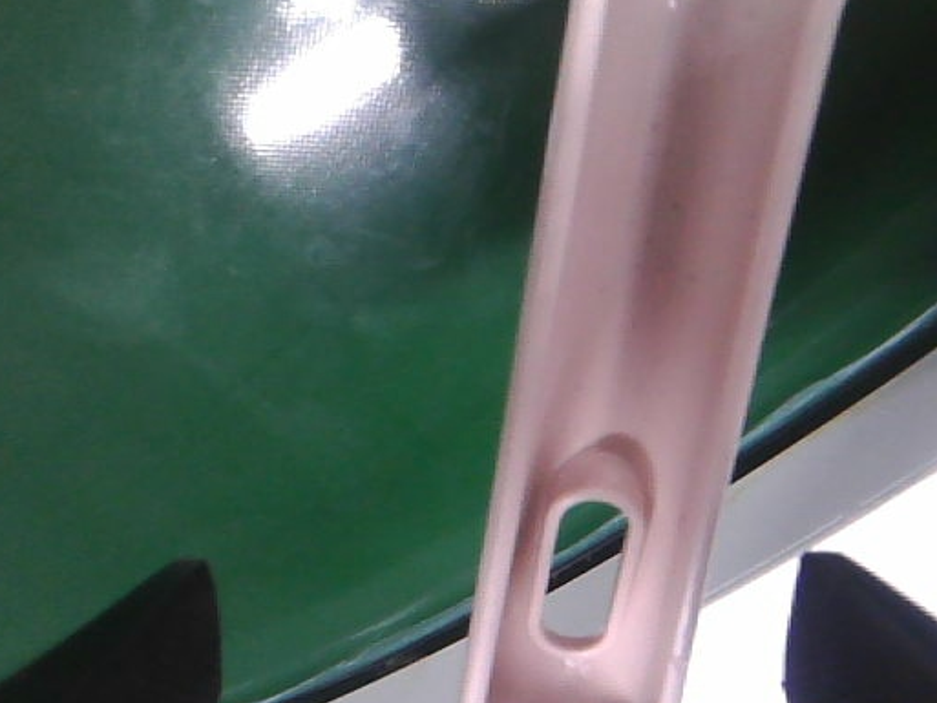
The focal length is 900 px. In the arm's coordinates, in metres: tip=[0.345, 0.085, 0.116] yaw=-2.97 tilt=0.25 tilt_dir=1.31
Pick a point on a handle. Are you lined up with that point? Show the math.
Handle: pixel (685, 103)
Where the gripper would land: (508, 602)
Gap right in the picture ≈ 0.017 m
Gap up in the picture ≈ 0.062 m
Picture right, in the arm's axes = (cos(yaw), sin(yaw)) = (cos(-2.97), sin(-2.97)) = (-0.985, -0.171)
Picture up, in the arm's axes = (-sin(yaw), cos(yaw)) = (0.171, -0.985)
Move = gap right × picture right + gap up × picture up = 0.017 × (-0.985, -0.171) + 0.062 × (0.171, -0.985) = (-0.006, -0.064) m
Goal = tip + move = (0.345, 0.085) + (-0.006, -0.064) = (0.339, 0.021) m
Length of the move = √((-0.006)² + (-0.064)²) = 0.064 m
Lined up (within 0.02 m)? 0.064 ≥ 0.02, so no
